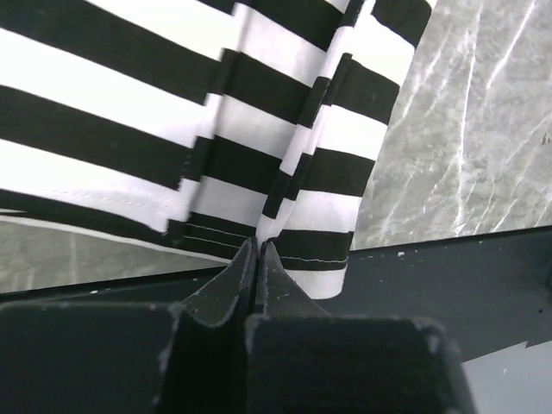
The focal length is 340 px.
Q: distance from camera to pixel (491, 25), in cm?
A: 20.2 cm
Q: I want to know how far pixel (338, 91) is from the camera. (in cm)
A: 15.9 cm
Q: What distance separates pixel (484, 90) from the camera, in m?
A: 0.215 m
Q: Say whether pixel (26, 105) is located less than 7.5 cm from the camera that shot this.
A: No
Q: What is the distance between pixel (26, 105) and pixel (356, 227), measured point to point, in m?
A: 0.173 m
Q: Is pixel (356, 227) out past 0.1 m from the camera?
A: Yes
